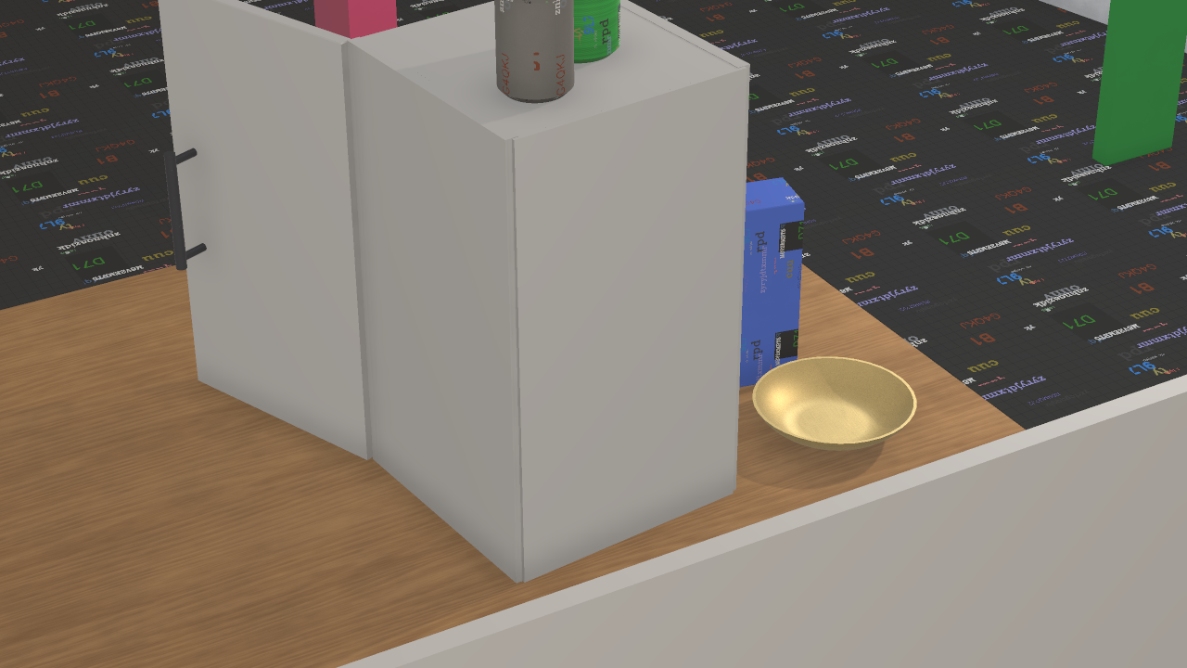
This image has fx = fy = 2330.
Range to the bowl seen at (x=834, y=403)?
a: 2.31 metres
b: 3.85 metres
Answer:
a
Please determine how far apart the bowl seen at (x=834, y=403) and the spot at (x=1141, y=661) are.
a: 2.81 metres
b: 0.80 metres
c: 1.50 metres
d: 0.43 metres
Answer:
d
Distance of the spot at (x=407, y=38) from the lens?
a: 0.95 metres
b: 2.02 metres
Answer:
b
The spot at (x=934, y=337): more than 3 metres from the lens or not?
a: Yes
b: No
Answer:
a
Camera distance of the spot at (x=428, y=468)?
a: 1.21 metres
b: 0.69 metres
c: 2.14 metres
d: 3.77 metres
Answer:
c
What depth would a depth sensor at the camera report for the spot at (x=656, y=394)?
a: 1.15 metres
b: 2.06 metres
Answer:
b
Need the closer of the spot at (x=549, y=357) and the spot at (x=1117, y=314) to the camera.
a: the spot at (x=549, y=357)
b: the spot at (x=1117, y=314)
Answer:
a
